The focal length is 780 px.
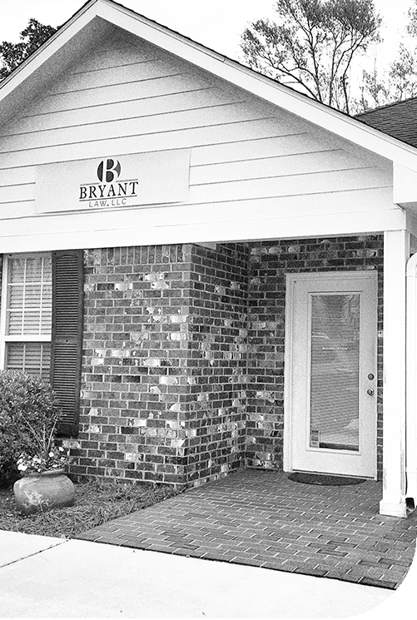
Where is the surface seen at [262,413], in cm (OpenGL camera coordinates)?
(62, -118, -896)

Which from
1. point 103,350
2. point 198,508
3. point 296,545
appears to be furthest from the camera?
point 103,350

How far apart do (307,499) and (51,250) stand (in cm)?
380

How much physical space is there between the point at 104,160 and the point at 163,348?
2104 millimetres

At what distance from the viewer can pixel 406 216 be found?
6863mm

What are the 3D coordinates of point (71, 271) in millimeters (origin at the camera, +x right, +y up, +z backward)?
(-1489, 415, -8477)

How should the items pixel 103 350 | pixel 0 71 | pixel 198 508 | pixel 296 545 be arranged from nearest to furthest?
pixel 296 545 → pixel 198 508 → pixel 103 350 → pixel 0 71

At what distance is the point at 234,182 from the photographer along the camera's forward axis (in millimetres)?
7637

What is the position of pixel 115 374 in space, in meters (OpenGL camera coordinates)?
(-0.97, -0.67, -8.12)

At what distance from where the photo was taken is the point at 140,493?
24.4ft

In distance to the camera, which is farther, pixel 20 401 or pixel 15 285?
pixel 15 285

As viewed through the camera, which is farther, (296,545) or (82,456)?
(82,456)

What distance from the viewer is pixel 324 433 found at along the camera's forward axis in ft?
28.7

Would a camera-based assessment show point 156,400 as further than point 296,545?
Yes

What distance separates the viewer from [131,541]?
5.85 meters

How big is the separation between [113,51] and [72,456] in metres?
4.31

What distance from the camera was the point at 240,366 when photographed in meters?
8.92

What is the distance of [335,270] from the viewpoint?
8734 millimetres

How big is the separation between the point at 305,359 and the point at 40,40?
17283 millimetres

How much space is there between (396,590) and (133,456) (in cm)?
366

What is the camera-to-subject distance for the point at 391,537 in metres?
6.03

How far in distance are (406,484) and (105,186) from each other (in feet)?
13.9

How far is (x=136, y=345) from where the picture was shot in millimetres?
8047
